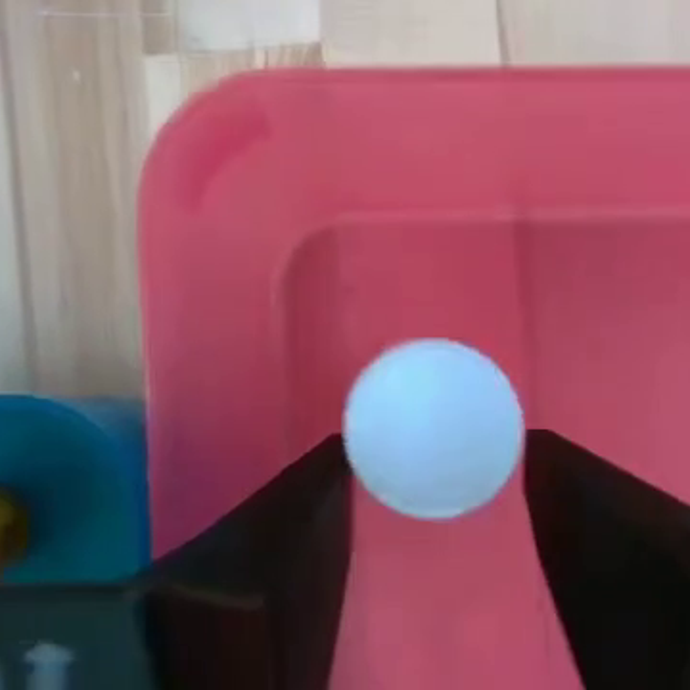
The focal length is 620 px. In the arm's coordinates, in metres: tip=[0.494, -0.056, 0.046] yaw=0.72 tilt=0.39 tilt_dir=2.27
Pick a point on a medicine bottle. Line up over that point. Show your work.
Medicine bottle: pixel (432, 428)
Spot straight below the gripper: (434, 460)
Gap right in the image ≈ -0.003 m
Gap up in the image ≈ 0.008 m
Image right, in the arm's axes = (cos(yaw), sin(yaw)) = (cos(0.72), sin(0.72)) = (0.752, 0.659)
Image up, in the arm's axes = (-sin(yaw), cos(yaw)) = (-0.659, 0.752)
Move = gap right × image right + gap up × image up = -0.003 × (0.752, 0.659) + 0.008 × (-0.659, 0.752) = (-0.008, 0.004) m
Target = tip + move = (0.494, -0.056) + (-0.008, 0.004) = (0.486, -0.052) m
Length of the move = √((-0.008)² + 0.004²) = 0.009 m
Lined up before the move (within 0.02 m)? 0.009 < 0.02, so yes
